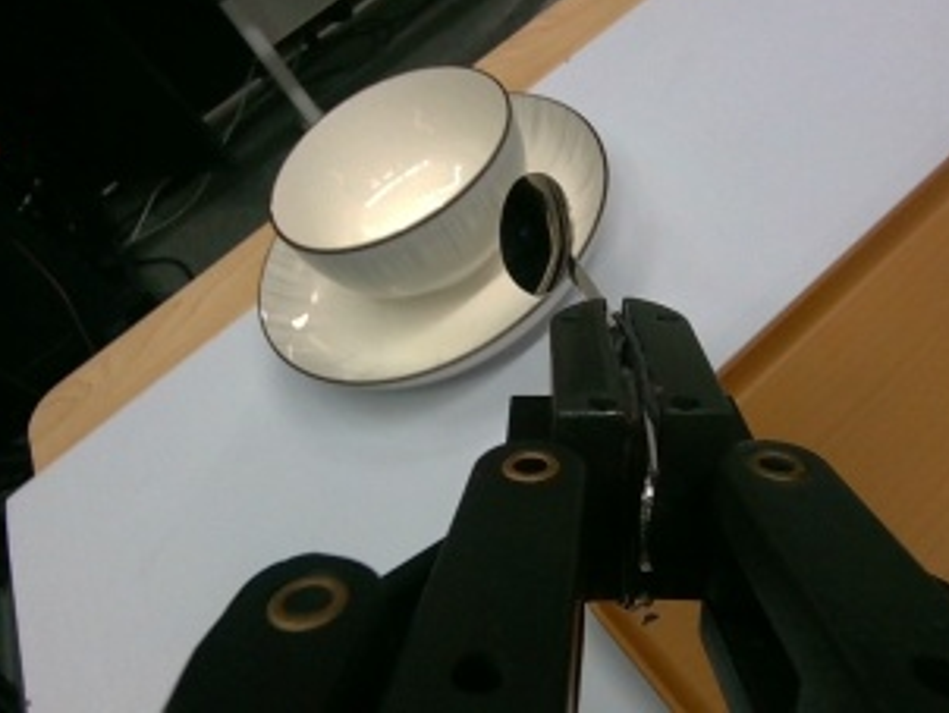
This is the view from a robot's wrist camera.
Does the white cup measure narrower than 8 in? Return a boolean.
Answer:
true
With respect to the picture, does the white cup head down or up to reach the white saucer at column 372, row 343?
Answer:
down
